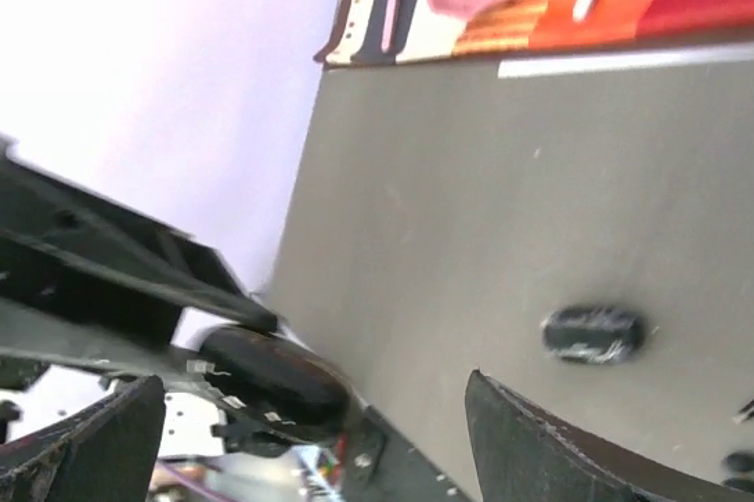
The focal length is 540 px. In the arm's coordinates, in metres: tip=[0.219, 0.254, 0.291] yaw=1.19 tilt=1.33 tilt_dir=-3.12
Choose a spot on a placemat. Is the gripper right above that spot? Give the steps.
Placemat: pixel (631, 11)
Where the gripper would land: (745, 415)
Error right in the image ≈ -0.018 m
Error up in the image ≈ 0.270 m
Image right, in the arm's axes = (cos(yaw), sin(yaw)) = (cos(1.19), sin(1.19)) = (0.372, 0.928)
Image up, in the arm's axes = (-sin(yaw), cos(yaw)) = (-0.928, 0.372)
Move = error right * image right + error up * image up = -0.018 * (0.372, 0.928) + 0.270 * (-0.928, 0.372) = (-0.257, 0.084) m
Target = tip + move = (0.219, 0.254) + (-0.257, 0.084) = (-0.038, 0.338) m
Length of the move = sqrt((-0.257)^2 + 0.084^2) = 0.270 m
Lined up (within 0.02 m)? 0.270 >= 0.02, so no
